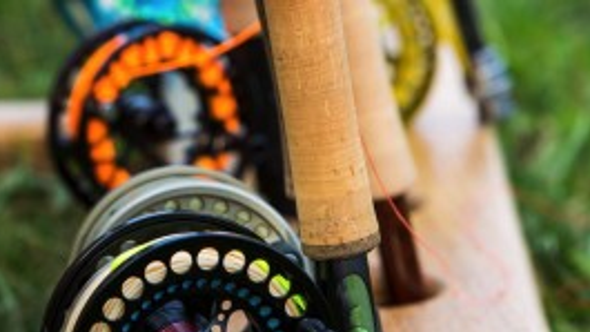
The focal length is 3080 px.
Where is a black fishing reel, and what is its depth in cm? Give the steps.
Pixel: (143, 108)
Opposite edges: (47, 130), (232, 88)
Apparent span = sqrt((232 - 47)^2 + (130 - 88)^2) = 190 px
Physical span ≈ 9.3 cm
Depth = focal length * physical span / apparent span = 3080 * 9.3 / 190 = 150.8 cm
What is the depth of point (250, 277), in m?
1.271
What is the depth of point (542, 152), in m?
1.910
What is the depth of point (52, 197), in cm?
181.6
